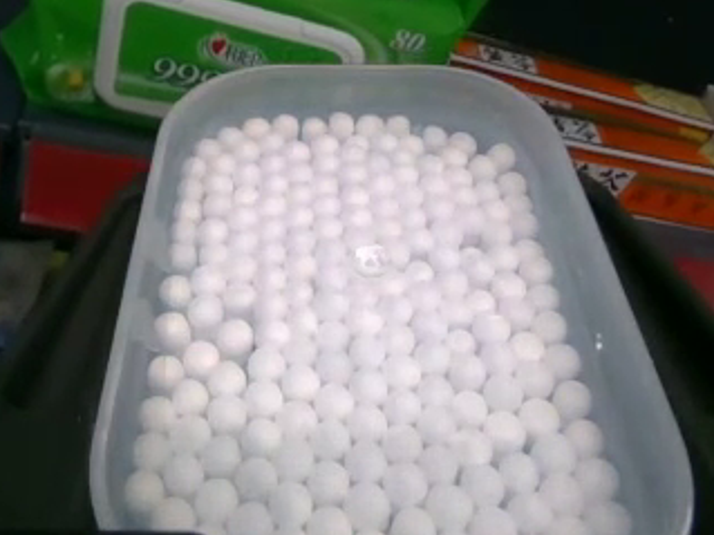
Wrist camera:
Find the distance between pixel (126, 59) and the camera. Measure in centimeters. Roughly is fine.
around 32 cm
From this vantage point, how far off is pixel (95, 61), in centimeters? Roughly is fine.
around 32 cm
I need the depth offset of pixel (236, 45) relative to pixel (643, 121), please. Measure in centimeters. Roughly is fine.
around -15 cm
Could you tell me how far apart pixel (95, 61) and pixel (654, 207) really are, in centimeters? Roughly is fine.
around 33 cm
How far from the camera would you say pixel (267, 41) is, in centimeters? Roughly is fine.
around 31 cm
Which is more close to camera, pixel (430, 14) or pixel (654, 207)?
pixel (430, 14)
